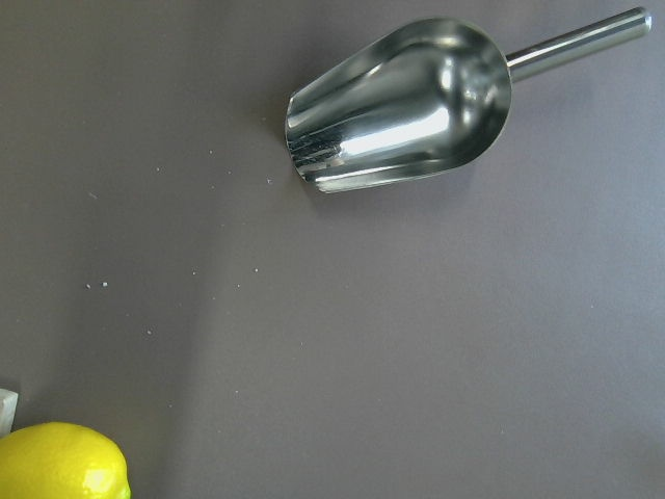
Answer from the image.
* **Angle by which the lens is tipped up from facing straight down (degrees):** 6
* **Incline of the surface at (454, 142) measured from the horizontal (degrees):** 13
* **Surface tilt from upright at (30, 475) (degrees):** 57
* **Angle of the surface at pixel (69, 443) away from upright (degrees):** 23
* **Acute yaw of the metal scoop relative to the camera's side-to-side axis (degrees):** 25
